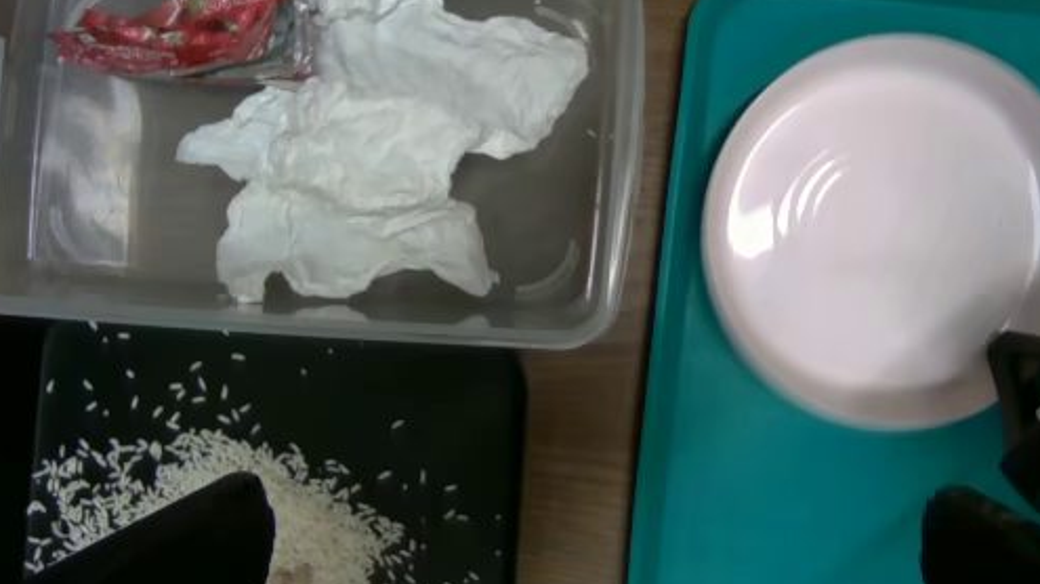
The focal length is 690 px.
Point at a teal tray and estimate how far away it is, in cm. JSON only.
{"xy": [782, 496], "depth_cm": 34.6}
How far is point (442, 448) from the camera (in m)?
0.346
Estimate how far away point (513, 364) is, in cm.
34.9
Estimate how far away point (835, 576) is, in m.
0.344
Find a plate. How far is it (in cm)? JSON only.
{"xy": [900, 213], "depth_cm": 34.7}
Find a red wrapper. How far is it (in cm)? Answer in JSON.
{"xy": [227, 30], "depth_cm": 31.7}
